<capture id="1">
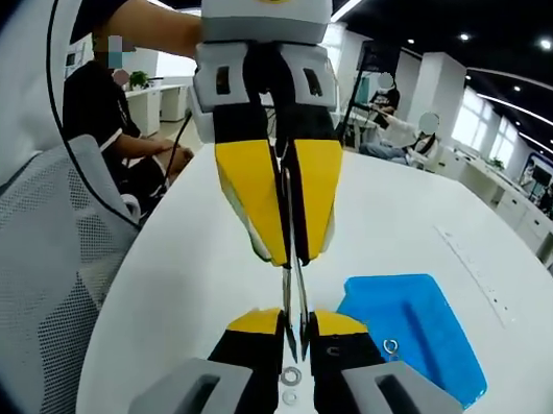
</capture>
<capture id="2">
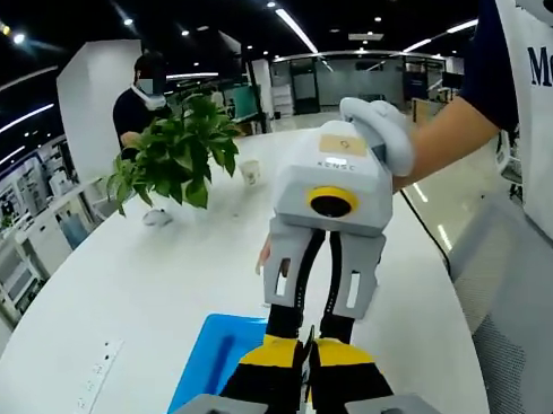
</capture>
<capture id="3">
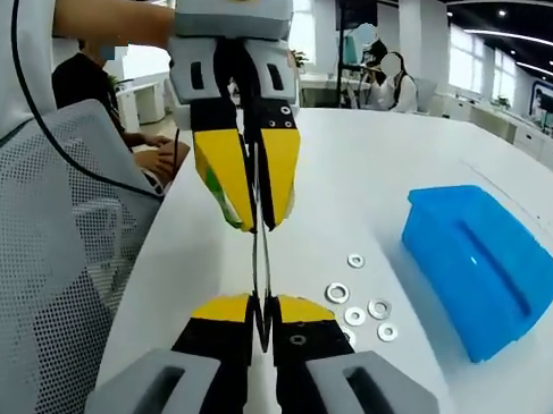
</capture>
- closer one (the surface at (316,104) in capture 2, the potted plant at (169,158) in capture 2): potted plant at (169,158) in capture 2
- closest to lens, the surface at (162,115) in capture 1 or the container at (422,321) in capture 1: container at (422,321) in capture 1
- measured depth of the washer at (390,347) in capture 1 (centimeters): 17
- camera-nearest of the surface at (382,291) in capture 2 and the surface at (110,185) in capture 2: surface at (382,291) in capture 2
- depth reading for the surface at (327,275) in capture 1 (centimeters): 26
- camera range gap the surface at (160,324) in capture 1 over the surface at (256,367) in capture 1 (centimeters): 11
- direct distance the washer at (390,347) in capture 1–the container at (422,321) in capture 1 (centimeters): 6
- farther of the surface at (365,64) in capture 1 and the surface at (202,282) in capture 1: surface at (365,64) in capture 1
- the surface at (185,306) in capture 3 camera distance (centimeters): 16
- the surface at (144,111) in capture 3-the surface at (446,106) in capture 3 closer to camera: surface at (446,106) in capture 3
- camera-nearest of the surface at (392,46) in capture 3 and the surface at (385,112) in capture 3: surface at (385,112) in capture 3
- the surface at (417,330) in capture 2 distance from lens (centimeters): 25
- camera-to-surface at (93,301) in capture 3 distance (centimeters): 16
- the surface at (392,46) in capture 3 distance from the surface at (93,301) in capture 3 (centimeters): 526
